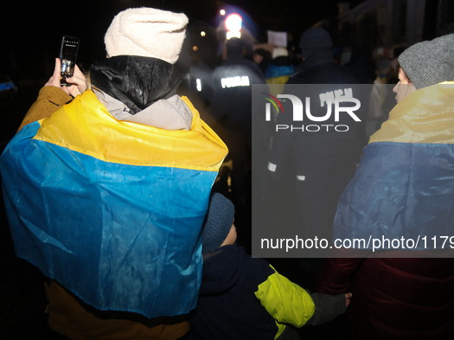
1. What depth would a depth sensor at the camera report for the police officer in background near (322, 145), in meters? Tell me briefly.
Approximately 2.52 metres.
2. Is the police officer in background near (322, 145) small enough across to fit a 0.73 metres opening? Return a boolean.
true
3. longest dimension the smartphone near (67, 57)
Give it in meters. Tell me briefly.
0.17 metres end to end.
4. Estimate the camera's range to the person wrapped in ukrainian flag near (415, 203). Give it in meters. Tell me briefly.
1.35 metres or so.
